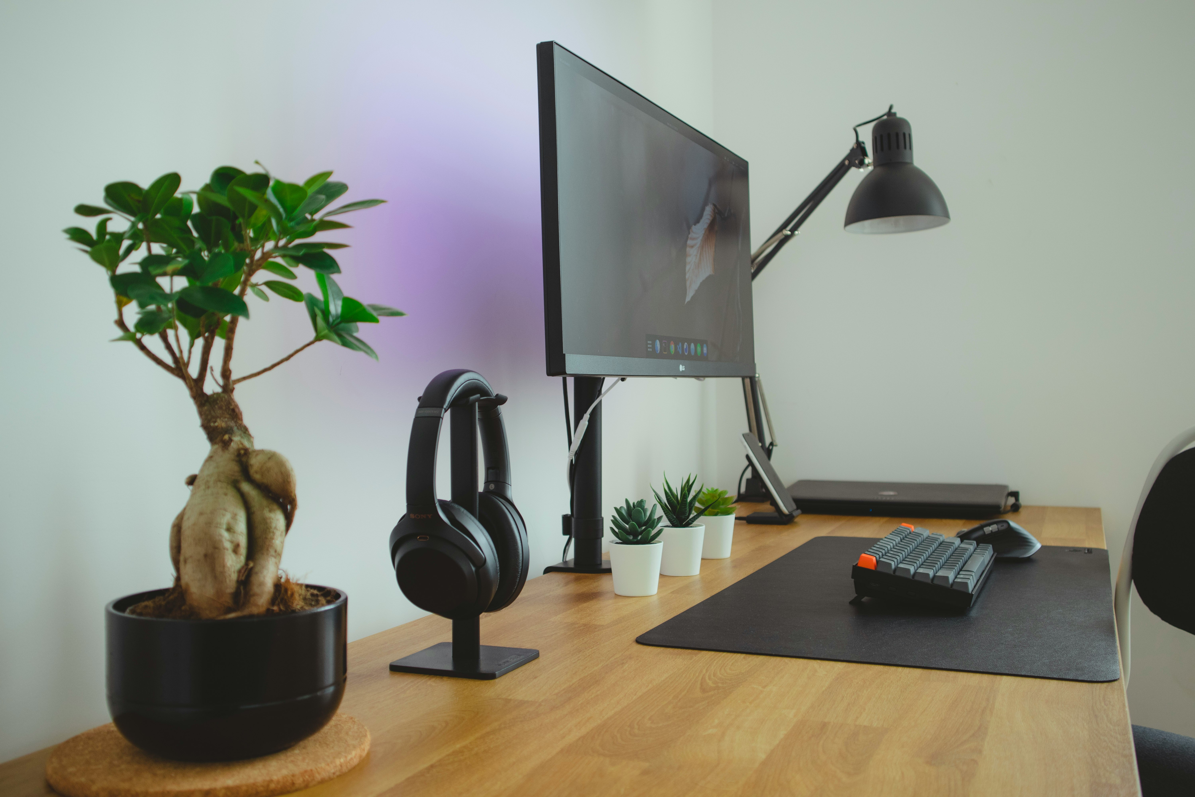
1. How long is the black plant pot located at <223, 680>, measured along its longest visible side (meters)? A rough figure will do.
At full length, the black plant pot located at <223, 680> measures close to 0.15m.
2. Along its longest axis, how long is the black over-ear headphones (meters)? A rough figure will do.
Based on the photo, the length of the black over-ear headphones is estimated at 0.19m.
3. The closed laptop — how long is it (meters)? A rough figure will do.
The actual length of the closed laptop is close to 0.34m.
